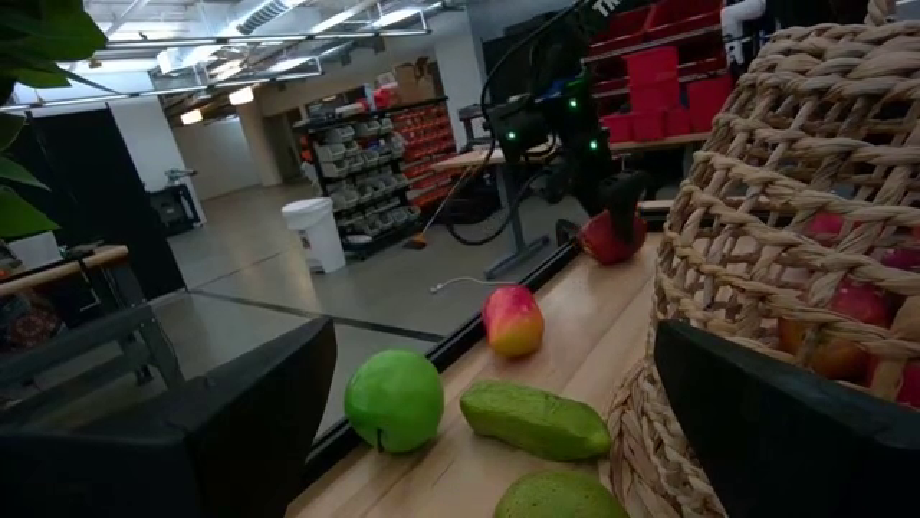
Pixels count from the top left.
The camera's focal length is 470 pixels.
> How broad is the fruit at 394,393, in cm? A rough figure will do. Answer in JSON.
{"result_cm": 8}
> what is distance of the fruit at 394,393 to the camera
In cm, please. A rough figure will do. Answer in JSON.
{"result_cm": 37}
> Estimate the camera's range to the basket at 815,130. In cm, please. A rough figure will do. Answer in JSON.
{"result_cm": 19}
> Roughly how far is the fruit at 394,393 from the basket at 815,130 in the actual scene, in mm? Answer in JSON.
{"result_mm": 313}
